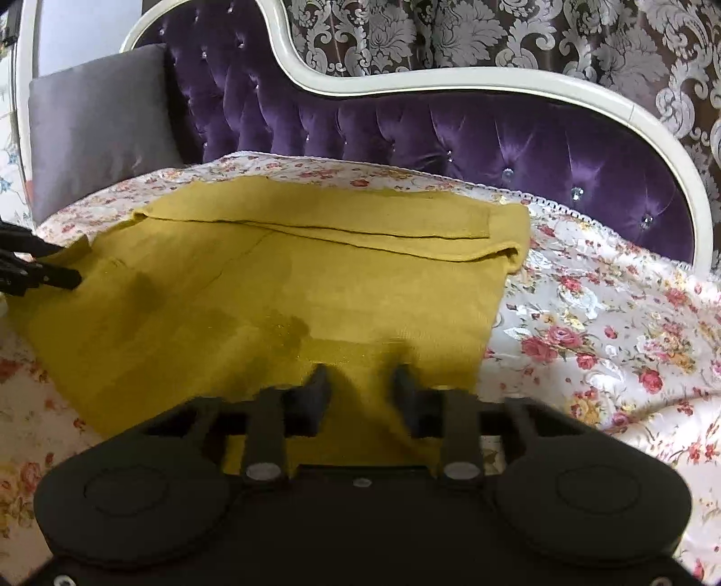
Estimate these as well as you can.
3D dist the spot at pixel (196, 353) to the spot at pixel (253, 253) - 4.4 inches
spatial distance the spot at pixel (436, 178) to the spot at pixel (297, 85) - 15.0 inches
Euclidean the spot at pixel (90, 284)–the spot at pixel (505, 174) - 18.4 inches
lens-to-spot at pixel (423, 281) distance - 8.7 inches
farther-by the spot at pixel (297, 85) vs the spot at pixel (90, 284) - 14.1 inches
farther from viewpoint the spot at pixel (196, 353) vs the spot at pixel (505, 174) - the spot at pixel (505, 174)
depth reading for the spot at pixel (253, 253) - 10.0 inches
